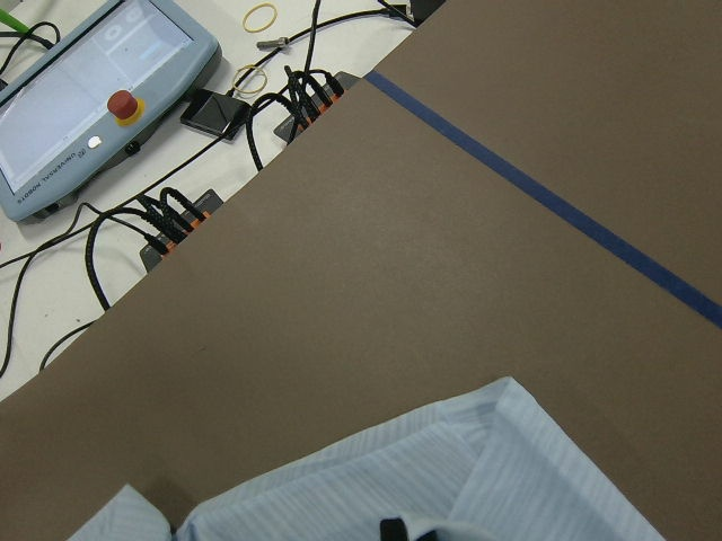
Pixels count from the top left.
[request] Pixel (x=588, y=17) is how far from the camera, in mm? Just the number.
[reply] 359
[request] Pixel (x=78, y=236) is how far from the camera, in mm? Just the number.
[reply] 554
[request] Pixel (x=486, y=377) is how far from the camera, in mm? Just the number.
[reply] 277
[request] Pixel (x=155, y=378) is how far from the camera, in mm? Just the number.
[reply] 335
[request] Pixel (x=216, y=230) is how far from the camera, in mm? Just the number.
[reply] 372
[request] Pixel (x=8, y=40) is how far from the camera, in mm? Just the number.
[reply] 744
